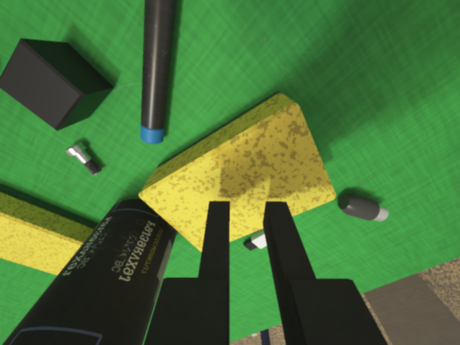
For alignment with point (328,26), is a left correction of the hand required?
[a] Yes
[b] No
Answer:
b
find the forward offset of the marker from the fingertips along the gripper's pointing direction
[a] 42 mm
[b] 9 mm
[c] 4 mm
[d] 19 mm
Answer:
a
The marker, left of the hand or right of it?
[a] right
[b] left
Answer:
b
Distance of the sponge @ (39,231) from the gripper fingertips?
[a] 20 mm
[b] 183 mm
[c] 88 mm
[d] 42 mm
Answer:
b
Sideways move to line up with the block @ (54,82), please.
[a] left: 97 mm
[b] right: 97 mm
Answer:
a
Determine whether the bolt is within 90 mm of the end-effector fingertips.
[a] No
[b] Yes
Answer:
a
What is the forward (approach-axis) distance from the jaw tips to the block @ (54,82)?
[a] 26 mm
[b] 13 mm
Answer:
a
